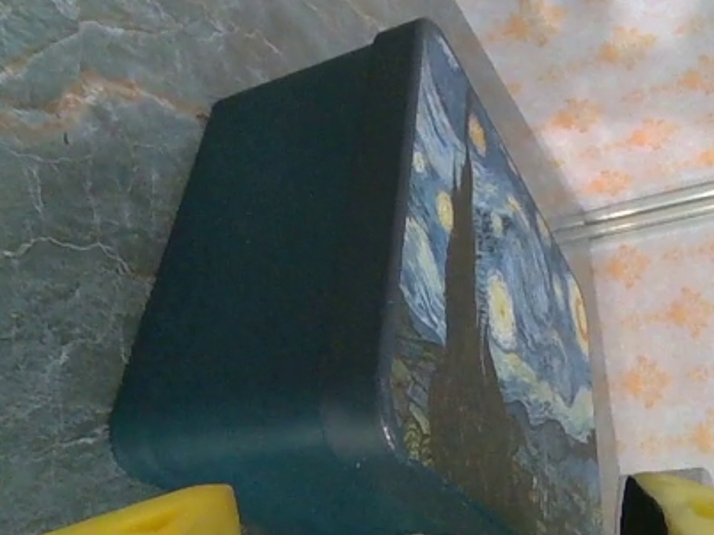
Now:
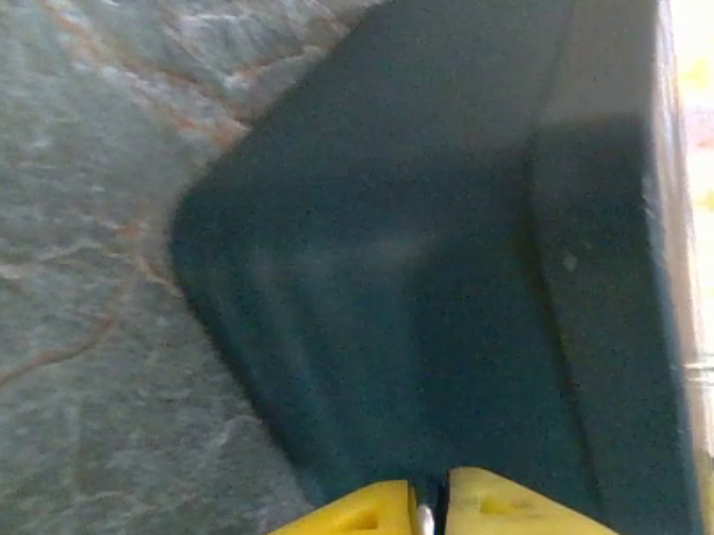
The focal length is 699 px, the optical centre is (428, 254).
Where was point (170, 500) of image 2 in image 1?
[20, 410]
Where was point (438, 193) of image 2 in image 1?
moved
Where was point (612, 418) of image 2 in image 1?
moved
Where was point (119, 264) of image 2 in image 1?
out of view
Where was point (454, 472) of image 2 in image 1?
on the gripper
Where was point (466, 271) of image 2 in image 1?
moved
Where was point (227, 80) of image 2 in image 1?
out of view
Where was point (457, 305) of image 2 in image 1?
moved
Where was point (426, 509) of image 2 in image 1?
on the gripper
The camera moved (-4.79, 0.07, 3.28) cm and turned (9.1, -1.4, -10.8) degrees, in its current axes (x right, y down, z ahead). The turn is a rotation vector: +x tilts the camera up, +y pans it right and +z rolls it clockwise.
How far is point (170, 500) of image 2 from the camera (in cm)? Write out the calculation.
Match in image 1: (20, 410)
Lens distortion: small
With the camera's turn undone = (20, 410) rotated by (-9.1, 1.4, 10.8) degrees = (-6, 446)
Parallax in x = -6 - 170 = -176 px
Pixels from centre = -6 - 428 = -434 px
Depth = (focal length · move right - pixels from centre · move ahead) / parallax = (699 · (-4.79) - (-434) · 3.28) / (-176) = (-3348.21 - (-1423.52)) / (-176) = -1924.69 / (-176) = 10.9 cm
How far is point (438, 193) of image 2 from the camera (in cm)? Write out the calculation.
Match in image 1: it moved, so can't triangulate
Depth by eye ≈ 9.0 cm
